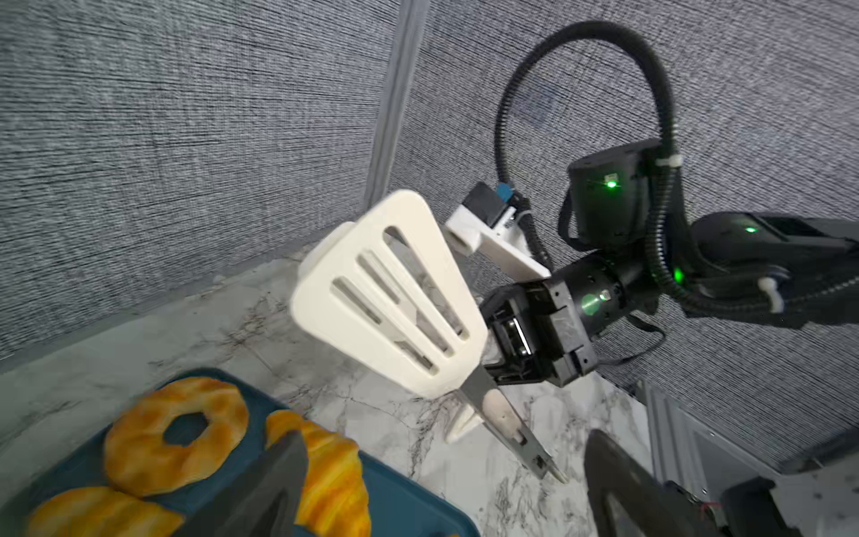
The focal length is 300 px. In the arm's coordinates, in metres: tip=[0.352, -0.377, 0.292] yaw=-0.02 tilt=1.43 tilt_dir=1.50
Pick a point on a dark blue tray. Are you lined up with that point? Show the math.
Dark blue tray: pixel (407, 511)
Where the gripper would land if lowered straight down: below the image
Offset right in the image ≈ 0.058 m
Offset up in the image ≈ 0.076 m
Image right, in the arm's axes = (cos(yaw), sin(yaw)) = (cos(-0.02), sin(-0.02)) = (1.000, -0.020)
Image up, in the arm's axes = (-sin(yaw), cos(yaw)) = (0.020, 1.000)
Move = offset right * image right + offset up * image up = 0.058 * (1.000, -0.020) + 0.076 * (0.020, 1.000) = (0.060, 0.075) m
New position = tip + move = (0.352, -0.377) + (0.060, 0.075) = (0.412, -0.302) m
Length of the move = sqrt(0.060^2 + 0.075^2) = 0.096 m
Lined up (within 0.02 m)? 0.096 >= 0.02, so no
